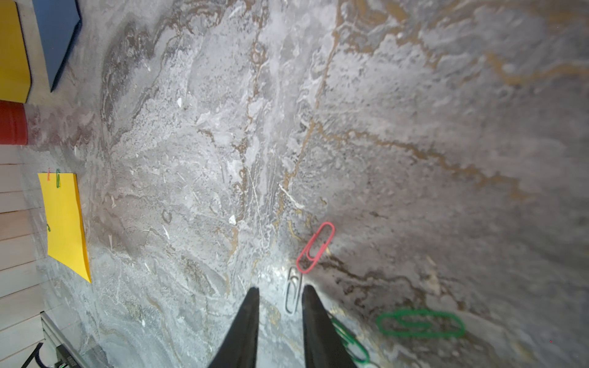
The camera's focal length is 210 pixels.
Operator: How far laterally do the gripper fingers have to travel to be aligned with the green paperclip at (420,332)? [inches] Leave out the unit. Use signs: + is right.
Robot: +2.1
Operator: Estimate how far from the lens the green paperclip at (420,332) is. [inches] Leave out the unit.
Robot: 3.2
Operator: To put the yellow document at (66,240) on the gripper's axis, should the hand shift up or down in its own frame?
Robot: down
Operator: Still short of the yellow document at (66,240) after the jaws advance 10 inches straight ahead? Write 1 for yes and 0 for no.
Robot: 0
